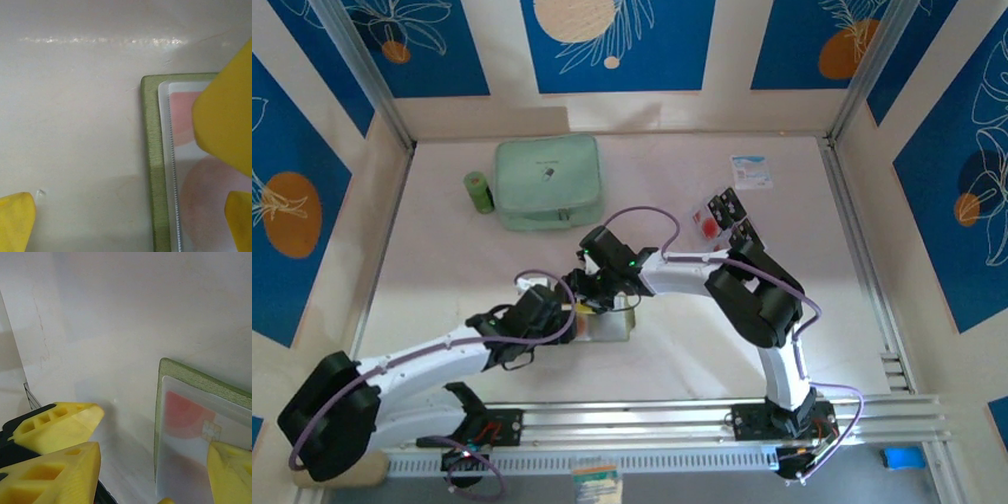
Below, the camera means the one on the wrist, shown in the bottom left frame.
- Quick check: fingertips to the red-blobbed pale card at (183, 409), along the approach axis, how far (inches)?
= 0.7
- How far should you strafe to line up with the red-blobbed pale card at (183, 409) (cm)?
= right 1.5
